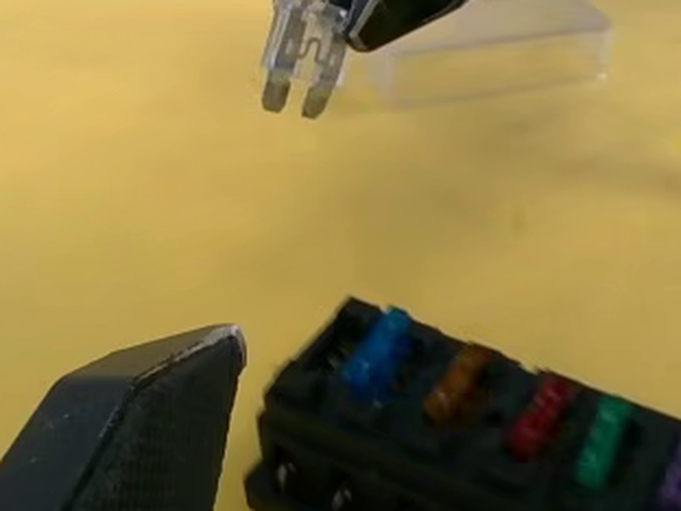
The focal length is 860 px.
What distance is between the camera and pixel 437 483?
0.155 m

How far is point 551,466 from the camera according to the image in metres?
0.152

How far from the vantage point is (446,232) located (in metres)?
0.257

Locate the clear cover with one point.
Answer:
(487, 51)

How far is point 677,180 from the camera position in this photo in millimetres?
273

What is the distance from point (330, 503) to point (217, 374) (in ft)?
0.279

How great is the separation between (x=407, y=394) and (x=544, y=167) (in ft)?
0.456

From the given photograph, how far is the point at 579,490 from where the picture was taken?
0.477ft

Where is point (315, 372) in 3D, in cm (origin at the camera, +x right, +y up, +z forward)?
(-0.5, -2.4, 17.6)

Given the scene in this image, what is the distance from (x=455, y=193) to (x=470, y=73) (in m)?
0.083

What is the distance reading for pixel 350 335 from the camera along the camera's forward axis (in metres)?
0.187

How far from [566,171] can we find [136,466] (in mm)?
230

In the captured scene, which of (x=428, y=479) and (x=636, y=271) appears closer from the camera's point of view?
(x=428, y=479)

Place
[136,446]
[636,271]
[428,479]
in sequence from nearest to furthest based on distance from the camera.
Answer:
[136,446] < [428,479] < [636,271]

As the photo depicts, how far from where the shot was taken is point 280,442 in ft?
0.572

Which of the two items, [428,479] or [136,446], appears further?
[428,479]

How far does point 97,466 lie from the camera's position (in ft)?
0.226

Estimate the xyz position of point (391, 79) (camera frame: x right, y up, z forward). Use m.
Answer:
(0.020, 0.067, 0.335)
